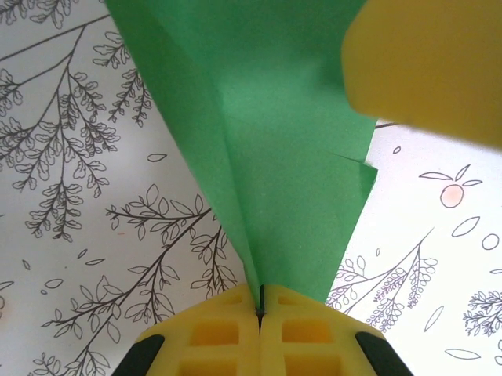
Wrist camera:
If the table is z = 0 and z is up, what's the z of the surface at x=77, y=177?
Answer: 0.0 cm.
